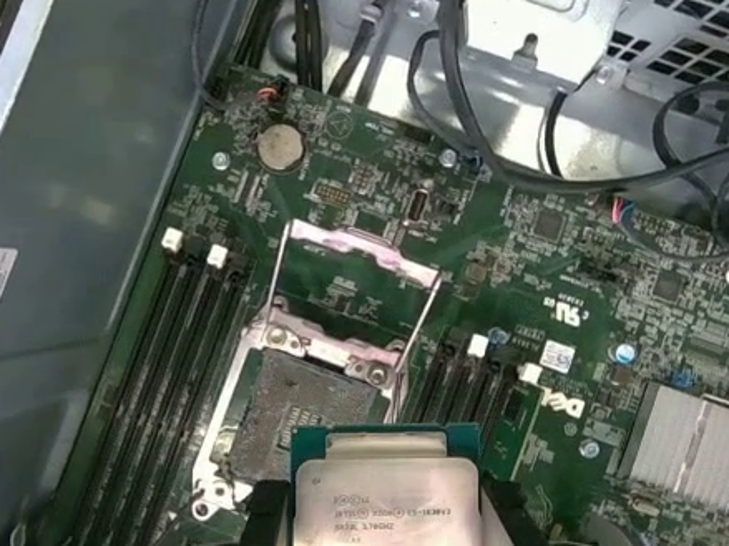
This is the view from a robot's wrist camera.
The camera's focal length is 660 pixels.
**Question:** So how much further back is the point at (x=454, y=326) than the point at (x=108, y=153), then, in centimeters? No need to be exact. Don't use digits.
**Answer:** Eight centimetres.

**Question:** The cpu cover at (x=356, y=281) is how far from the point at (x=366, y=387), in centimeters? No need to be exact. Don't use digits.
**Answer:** Five centimetres.

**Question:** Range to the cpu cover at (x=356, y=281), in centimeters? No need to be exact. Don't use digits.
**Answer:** Twenty-nine centimetres.

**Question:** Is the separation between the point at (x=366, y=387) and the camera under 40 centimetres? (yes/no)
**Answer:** Yes.

